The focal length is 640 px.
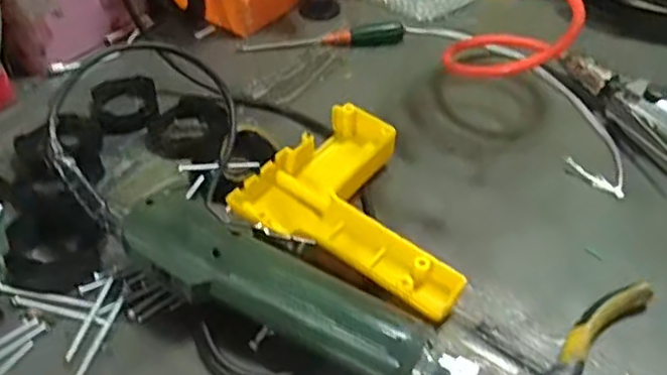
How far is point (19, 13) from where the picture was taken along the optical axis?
0.507 metres

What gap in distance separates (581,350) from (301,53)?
33.9 centimetres

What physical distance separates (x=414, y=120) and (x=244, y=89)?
0.142m

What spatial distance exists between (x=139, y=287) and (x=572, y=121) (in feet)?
1.129

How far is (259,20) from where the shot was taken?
0.584m

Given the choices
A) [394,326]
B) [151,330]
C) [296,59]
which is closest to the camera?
[394,326]

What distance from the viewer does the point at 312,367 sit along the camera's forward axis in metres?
0.349

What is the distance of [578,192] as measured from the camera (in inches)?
17.75

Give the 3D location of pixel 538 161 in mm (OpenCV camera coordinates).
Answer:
(150, -19, 471)

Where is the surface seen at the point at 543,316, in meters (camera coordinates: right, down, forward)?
(0.123, 0.075, 0.377)

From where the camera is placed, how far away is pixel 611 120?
19.38 inches

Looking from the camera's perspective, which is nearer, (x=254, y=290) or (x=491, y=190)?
(x=254, y=290)

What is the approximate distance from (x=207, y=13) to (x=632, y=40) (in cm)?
38.6

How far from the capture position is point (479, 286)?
39.3 cm

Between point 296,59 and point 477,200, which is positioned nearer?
point 477,200

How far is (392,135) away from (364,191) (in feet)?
0.140

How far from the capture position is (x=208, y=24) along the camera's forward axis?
59.7 centimetres

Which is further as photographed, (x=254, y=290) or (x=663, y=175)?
(x=663, y=175)

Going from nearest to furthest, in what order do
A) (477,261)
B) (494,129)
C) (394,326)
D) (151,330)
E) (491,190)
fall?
(394,326) < (151,330) < (477,261) < (491,190) < (494,129)

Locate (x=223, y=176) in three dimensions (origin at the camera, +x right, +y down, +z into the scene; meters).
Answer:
(-0.075, -0.007, 0.439)

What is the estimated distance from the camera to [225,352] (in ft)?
1.154

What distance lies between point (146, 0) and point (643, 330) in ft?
1.620

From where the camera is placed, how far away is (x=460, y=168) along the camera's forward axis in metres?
0.467
